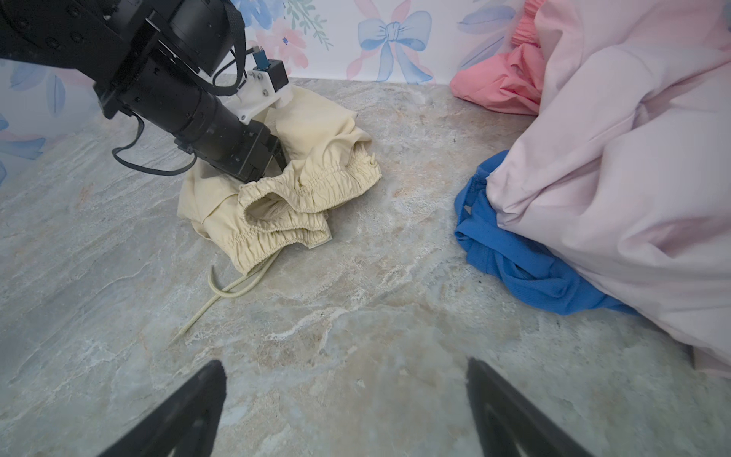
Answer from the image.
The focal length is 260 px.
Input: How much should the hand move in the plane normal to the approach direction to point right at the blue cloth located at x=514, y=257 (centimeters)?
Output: Aligning the claw with the blue cloth located at x=514, y=257 in the gripper's frame takes 17.4 centimeters right and 5.8 centimeters down.
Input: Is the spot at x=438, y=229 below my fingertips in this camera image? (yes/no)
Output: No.
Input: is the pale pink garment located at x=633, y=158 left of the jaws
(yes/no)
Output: No
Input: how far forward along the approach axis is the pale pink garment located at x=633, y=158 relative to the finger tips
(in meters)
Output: 0.130 meters more.
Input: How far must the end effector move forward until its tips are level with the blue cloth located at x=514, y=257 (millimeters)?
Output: 160 millimeters more.
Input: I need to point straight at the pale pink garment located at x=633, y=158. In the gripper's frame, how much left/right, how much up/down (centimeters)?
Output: The gripper should go 21.6 centimeters right and 4.4 centimeters up.
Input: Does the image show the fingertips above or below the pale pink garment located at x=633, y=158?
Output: The fingertips appear below the pale pink garment located at x=633, y=158 in the image.
